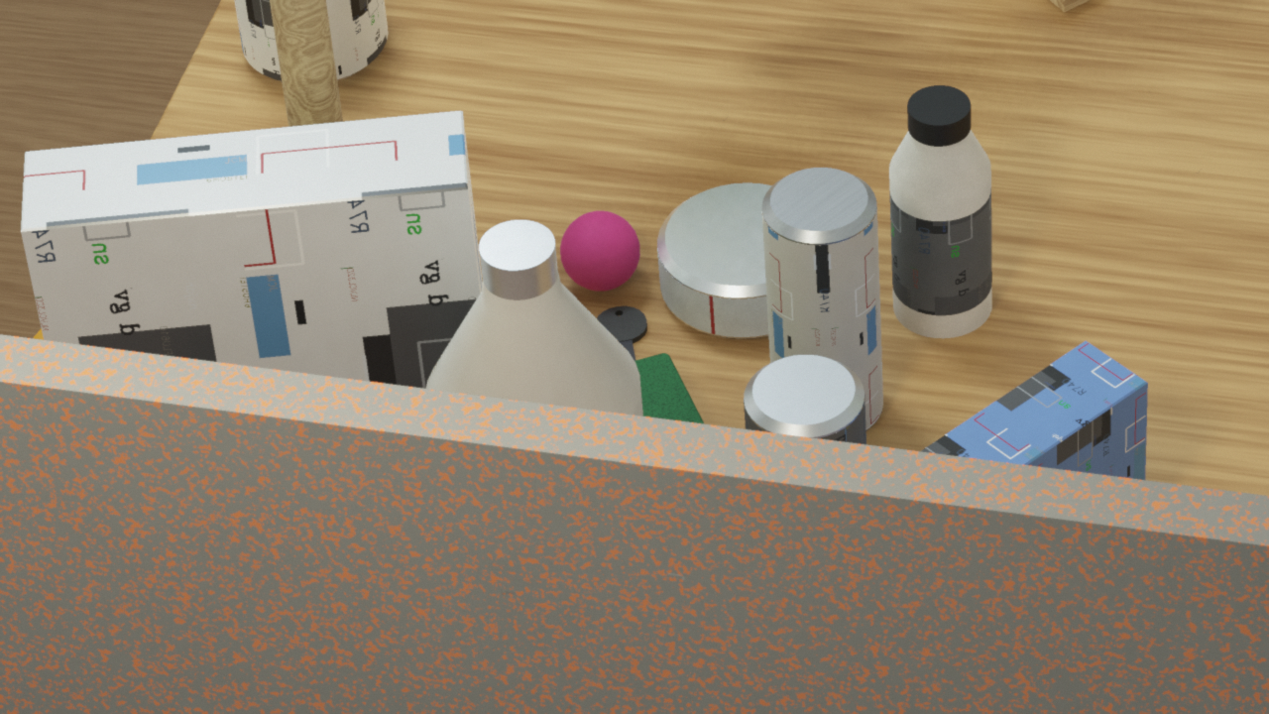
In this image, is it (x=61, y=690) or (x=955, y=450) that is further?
(x=955, y=450)

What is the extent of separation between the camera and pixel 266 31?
2237 millimetres

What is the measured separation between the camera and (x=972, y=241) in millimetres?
2050

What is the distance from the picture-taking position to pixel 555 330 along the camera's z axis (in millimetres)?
1694

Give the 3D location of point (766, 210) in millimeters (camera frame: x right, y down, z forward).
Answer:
(61, -67, 1963)

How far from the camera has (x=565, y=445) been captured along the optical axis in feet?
4.111

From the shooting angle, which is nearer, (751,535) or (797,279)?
(751,535)

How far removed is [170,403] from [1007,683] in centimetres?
26.3

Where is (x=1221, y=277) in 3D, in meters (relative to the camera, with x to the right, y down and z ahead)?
(0.290, -0.039, 2.107)

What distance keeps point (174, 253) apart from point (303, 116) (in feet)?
1.187

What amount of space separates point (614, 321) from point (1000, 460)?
0.918ft

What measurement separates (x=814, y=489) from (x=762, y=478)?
1.5cm

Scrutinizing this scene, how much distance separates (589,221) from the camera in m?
2.107

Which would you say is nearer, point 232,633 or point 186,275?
point 232,633

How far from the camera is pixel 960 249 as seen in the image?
6.724ft

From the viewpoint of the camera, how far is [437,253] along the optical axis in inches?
69.21

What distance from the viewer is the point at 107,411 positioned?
128.6cm
